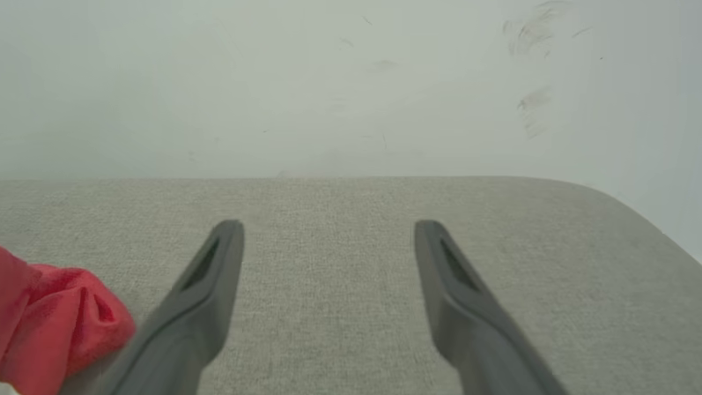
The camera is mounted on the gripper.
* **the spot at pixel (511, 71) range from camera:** 0.58 m
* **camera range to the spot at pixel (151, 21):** 0.51 m
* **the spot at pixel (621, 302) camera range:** 0.28 m
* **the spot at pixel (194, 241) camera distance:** 0.31 m
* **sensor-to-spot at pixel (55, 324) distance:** 0.19 m
